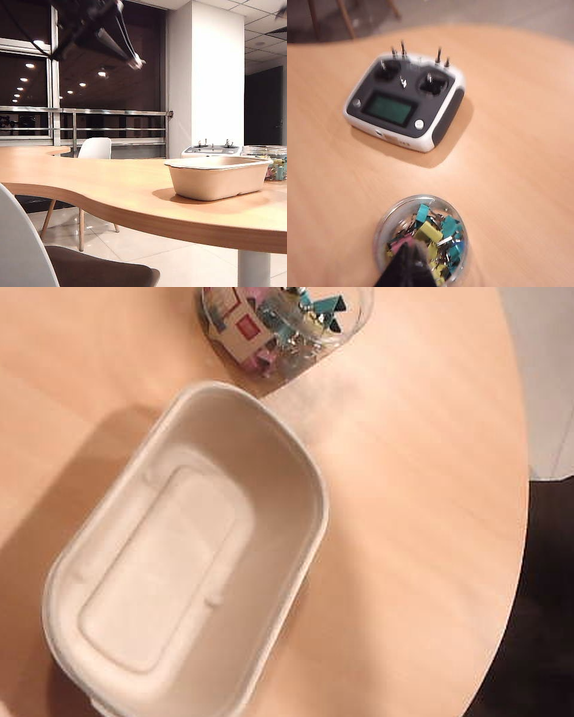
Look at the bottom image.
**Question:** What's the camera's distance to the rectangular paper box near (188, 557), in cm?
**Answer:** Roughly 35.0 cm.

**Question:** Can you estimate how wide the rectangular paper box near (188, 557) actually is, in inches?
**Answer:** About 4.3 in, judging by the image.

